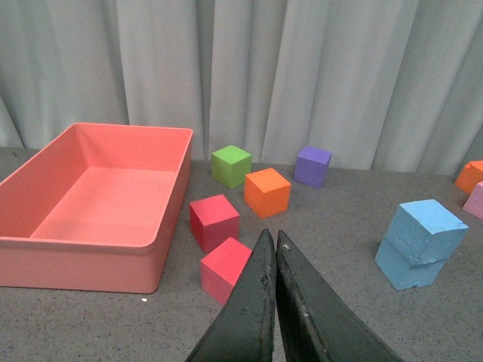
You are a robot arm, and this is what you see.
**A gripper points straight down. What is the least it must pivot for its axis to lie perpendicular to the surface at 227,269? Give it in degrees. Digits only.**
1

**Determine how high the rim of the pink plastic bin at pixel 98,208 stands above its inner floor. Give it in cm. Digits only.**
10

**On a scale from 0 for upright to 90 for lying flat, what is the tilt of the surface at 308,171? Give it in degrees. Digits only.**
2

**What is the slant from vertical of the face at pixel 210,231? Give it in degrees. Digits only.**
2

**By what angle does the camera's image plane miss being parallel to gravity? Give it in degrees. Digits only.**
33

